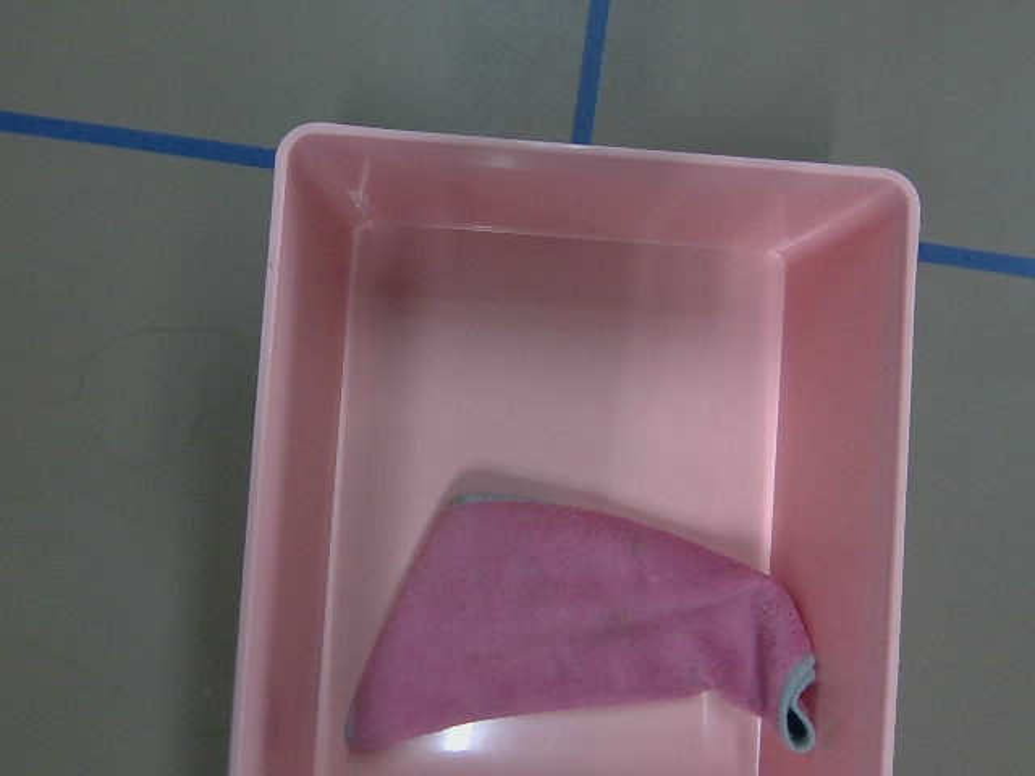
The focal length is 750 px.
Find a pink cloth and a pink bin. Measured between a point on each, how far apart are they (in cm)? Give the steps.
Pink cloth: pixel (582, 632), depth ≈ 36.0 cm
Pink bin: pixel (574, 180), depth ≈ 30.9 cm
Offset across the image ≈ 20.4 cm
Depth offset = 36.0 - 30.9 = 5.1 cm
Straight-line distance = √(offset across the image² + depth offset²) = √(20.4² + 5.1²) = 21.0 cm
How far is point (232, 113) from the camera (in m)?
0.378
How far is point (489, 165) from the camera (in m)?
0.299
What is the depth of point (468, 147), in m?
0.282
